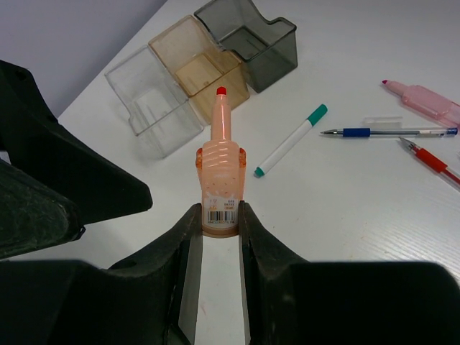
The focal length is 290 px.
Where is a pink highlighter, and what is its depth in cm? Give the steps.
Location: (417, 97)
Opposite edges: (417, 110), (428, 89)
Span in pixels = √((428 - 417)² + (110 - 89)²) = 24 px
Real span ≈ 2.8 cm
Distance from the camera = focal length · real span / span in pixels = 290 · 2.8 / 24 = 33.8 cm
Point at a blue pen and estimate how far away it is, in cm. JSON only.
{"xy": [347, 132], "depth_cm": 32.6}
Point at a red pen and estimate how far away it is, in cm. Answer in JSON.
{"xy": [435, 163], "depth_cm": 28.2}
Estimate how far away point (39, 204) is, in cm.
8.8
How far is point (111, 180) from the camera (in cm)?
14.3
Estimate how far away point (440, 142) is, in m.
0.296
